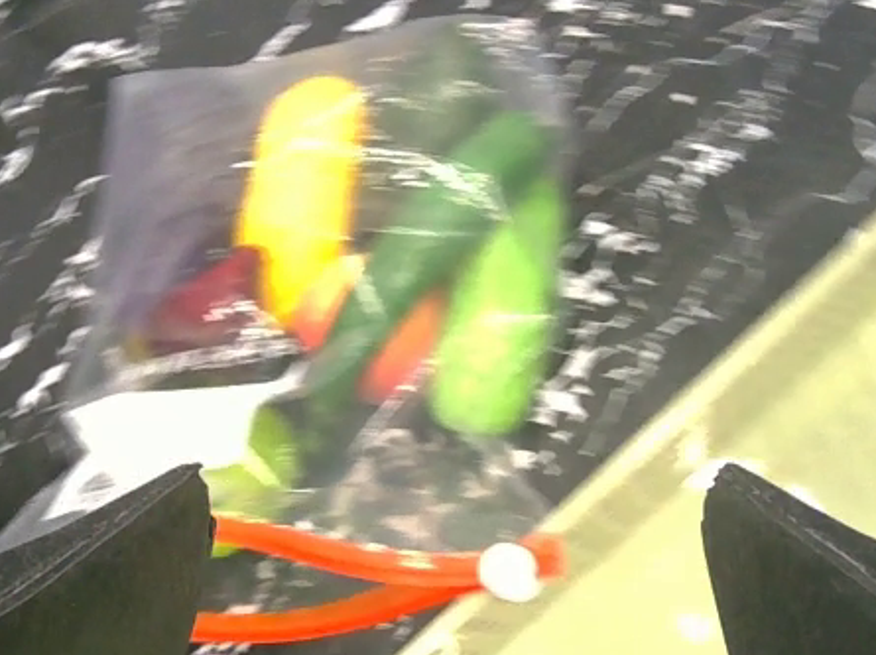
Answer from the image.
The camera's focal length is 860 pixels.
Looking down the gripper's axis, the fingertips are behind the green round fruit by 0.083 m.
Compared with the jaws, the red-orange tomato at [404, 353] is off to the left.
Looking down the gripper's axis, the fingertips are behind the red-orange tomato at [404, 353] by 0.139 m.
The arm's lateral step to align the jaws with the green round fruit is 0.074 m left.
